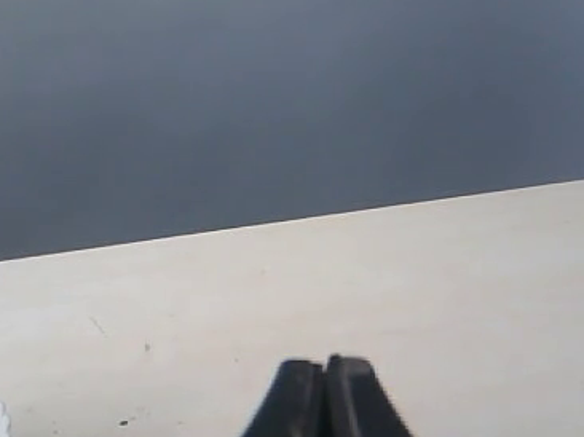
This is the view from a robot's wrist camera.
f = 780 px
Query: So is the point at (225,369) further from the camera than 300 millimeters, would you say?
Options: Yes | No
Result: Yes
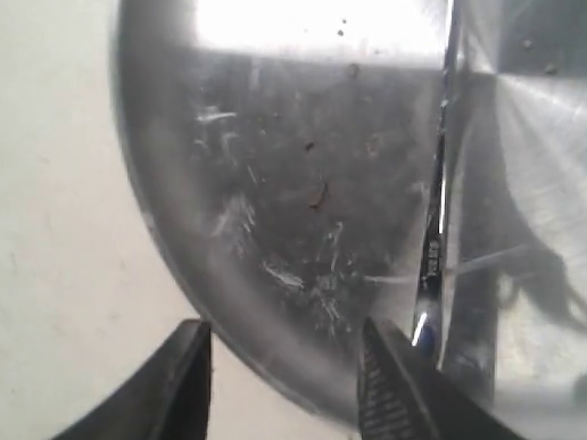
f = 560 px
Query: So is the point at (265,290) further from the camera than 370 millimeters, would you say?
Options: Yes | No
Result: No
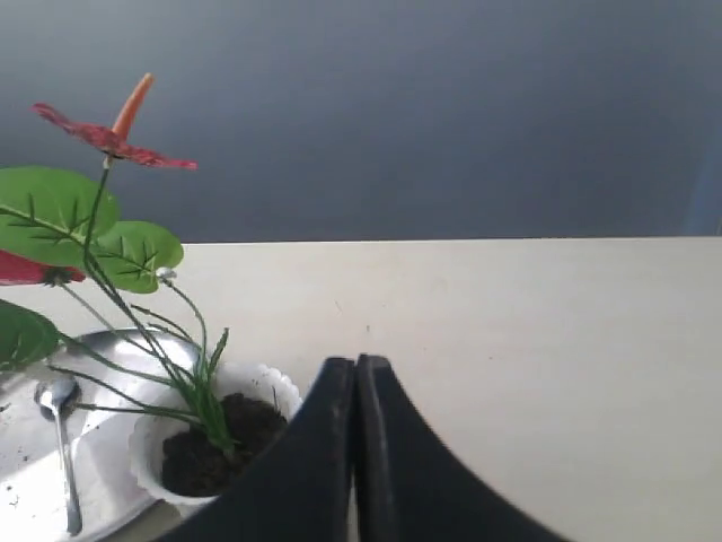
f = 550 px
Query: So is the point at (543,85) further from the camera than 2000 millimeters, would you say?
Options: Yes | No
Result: No
